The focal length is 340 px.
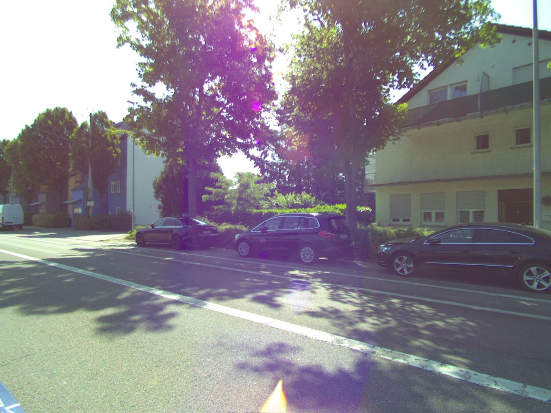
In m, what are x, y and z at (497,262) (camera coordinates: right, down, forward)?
(4.86, 1.20, 7.82)

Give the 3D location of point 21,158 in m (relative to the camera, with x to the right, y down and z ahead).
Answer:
(-27.97, -5.09, 36.33)

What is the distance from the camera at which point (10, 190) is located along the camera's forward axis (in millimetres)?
51841

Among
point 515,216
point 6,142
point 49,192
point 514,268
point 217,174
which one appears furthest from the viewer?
point 6,142

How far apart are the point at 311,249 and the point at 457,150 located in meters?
11.5

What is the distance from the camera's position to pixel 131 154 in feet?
112

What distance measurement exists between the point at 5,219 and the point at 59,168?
23.9 feet

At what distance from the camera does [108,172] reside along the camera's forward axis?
102 ft

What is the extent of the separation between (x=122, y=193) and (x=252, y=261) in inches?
1062

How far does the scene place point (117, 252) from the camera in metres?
13.9

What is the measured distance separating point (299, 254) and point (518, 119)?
12.5m

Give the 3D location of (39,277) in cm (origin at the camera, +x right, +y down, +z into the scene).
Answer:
(-533, 157, 751)

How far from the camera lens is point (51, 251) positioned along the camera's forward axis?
13.3m

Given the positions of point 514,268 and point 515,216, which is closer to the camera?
point 514,268

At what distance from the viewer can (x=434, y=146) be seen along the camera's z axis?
61.3 ft

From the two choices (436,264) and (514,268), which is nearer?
(514,268)

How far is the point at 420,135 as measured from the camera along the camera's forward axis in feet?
62.9

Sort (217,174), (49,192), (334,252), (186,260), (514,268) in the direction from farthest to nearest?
1. (49,192)
2. (217,174)
3. (186,260)
4. (334,252)
5. (514,268)

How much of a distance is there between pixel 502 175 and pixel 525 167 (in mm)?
885

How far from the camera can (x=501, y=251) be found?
780 centimetres

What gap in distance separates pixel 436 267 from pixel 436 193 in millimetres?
11325

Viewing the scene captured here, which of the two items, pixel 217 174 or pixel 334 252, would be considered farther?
pixel 217 174

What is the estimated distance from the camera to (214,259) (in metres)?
12.0
